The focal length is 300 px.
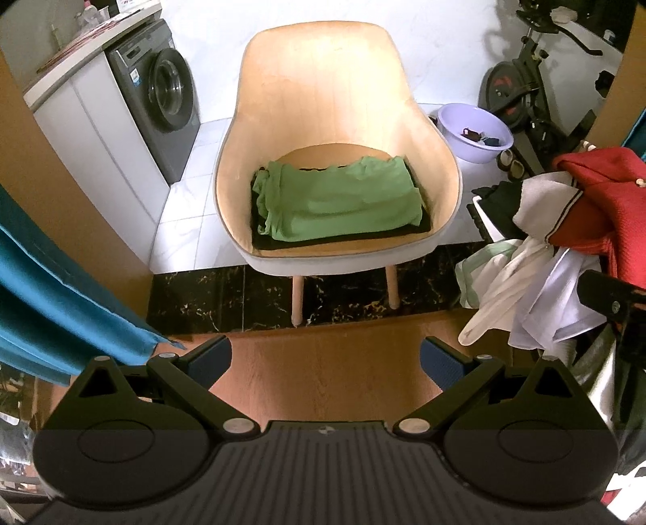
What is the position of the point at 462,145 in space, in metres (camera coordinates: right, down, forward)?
(0.699, -0.615, 1.330)

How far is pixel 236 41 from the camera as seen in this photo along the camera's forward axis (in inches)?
49.26

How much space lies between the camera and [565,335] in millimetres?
387

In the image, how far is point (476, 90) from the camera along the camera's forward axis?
1.527 m

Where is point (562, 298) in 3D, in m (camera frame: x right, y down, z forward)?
(0.396, 0.051, 0.386)

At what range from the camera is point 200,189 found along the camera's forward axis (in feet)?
4.528

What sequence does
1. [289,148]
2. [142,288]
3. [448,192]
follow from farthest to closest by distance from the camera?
[142,288]
[289,148]
[448,192]

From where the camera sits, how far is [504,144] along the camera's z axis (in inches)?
51.34

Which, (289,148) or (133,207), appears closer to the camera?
(289,148)

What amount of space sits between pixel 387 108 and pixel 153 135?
3.474 ft

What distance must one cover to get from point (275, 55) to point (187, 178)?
0.988 metres

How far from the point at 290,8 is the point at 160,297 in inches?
59.90

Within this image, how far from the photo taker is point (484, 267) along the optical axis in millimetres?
611

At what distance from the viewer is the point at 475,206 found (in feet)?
2.135

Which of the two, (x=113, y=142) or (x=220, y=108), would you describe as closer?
(x=113, y=142)

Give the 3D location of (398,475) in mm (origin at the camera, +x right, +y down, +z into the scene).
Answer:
(14, 39, 46)

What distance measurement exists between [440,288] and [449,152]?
597mm

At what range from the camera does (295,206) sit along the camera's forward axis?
692mm

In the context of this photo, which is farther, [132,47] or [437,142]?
[132,47]

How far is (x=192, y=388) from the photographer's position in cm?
7.6

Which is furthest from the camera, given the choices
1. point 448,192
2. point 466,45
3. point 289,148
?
point 466,45

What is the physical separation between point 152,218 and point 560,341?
150.8 cm

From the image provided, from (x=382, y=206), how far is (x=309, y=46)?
0.462 m
